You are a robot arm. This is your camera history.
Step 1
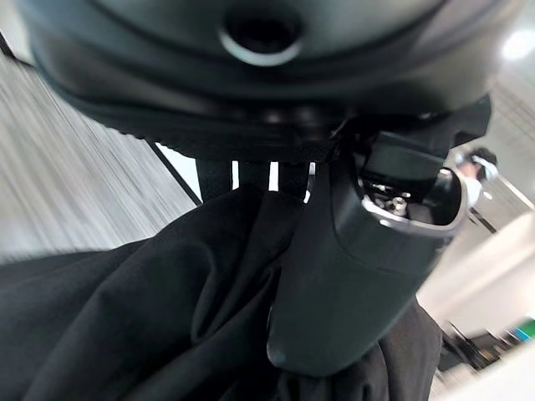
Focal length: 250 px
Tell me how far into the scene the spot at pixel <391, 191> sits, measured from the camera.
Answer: Approx. 6.6 cm
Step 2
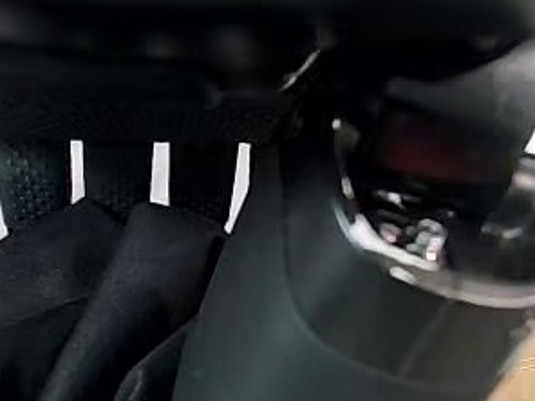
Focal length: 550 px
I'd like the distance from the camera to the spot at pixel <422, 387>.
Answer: Approx. 6.6 cm
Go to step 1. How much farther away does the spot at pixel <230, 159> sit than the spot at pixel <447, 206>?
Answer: Approx. 2.2 cm
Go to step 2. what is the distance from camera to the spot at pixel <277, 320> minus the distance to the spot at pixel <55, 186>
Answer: Approx. -4.4 cm
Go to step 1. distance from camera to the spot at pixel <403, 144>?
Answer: Approx. 6.2 cm
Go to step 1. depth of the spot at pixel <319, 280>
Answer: Approx. 7.2 cm
